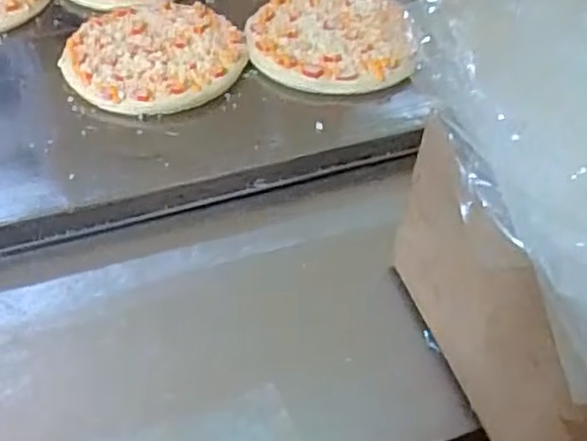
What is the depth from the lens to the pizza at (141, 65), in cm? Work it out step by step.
Opposite edges: (59, 70), (246, 45)
True size across the line of sight ≈ 21.2 cm
Size in the image = √((246 − 59)² + (70 − 45)²) = 189 px
Focal length ≈ 680 px
Distance from the camera = focal length × true size ÷ size in the image = 680 × 21.2 ÷ 189 = 76.3 cm
